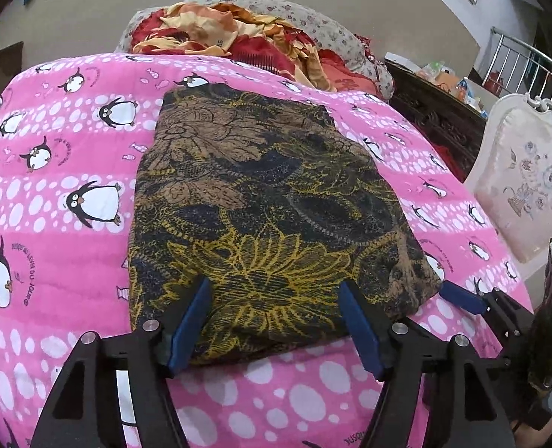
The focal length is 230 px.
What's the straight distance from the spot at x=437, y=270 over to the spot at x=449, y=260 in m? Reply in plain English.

I get 0.035 meters.

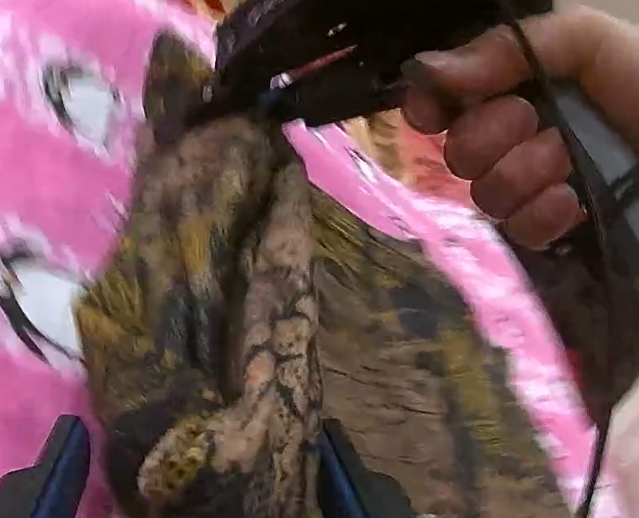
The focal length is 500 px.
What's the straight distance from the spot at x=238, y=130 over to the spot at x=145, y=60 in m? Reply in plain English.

I get 0.166 meters.

